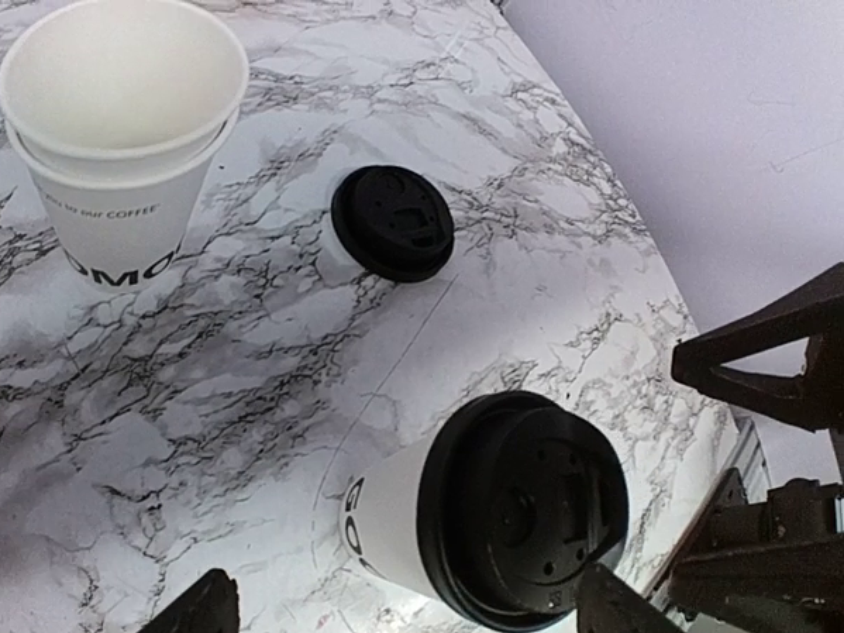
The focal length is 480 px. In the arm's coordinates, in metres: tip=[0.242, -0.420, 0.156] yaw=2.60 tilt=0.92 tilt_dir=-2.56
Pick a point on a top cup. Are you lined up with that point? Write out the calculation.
Top cup: at (116, 88)
Spot straight below the gripper: (261, 554)
Offset right in the picture ≈ -0.102 m
Offset up in the picture ≈ 0.167 m
Picture right, in the arm's axes = (cos(yaw), sin(yaw)) = (cos(2.60), sin(2.60)) = (-0.857, 0.516)
Picture up, in the arm's axes = (-sin(yaw), cos(yaw)) = (-0.516, -0.857)
Move = offset right · picture right + offset up · picture up = -0.102 · (-0.857, 0.516) + 0.167 · (-0.516, -0.857) = (0.001, -0.196) m
Goal = tip + move = (0.242, -0.420) + (0.001, -0.196) = (0.243, -0.616) m
Distance to move = √(0.001² + (-0.196)²) = 0.196 m
Lined up (within 0.02 m)? 0.196 ≥ 0.02, so no
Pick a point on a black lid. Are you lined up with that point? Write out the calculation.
Black lid: at (391, 219)
Spot straight below the gripper: (261, 554)
Offset right in the picture ≈ 0.061 m
Offset up in the picture ≈ 0.197 m
Picture right, in the arm's axes = (cos(yaw), sin(yaw)) = (cos(2.60), sin(2.60)) = (-0.857, 0.516)
Picture up, in the arm's axes = (-sin(yaw), cos(yaw)) = (-0.516, -0.857)
Move = offset right · picture right + offset up · picture up = 0.061 · (-0.857, 0.516) + 0.197 · (-0.516, -0.857) = (-0.154, -0.137) m
Goal = tip + move = (0.242, -0.420) + (-0.154, -0.137) = (0.088, -0.557) m
Distance to move = √((-0.154)² + (-0.137)²) = 0.206 m
Lined up (within 0.02 m)? 0.206 ≥ 0.02, so no
